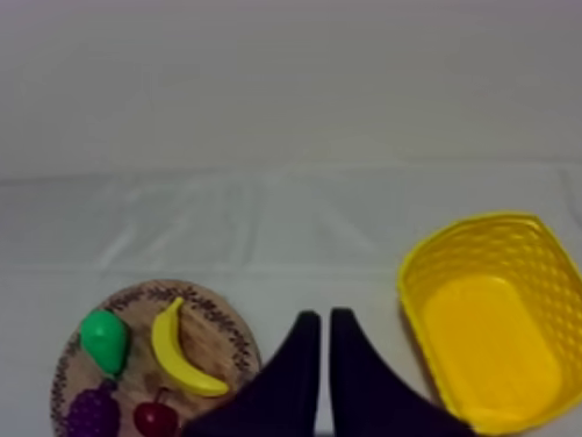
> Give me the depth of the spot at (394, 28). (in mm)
503 mm.
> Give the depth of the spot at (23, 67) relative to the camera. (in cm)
63.6 cm.
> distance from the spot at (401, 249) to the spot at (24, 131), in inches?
27.9 in.
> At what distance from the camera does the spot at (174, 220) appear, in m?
0.679 m.
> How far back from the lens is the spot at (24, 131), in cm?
74.8 cm.
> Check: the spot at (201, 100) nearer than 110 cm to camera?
Yes.
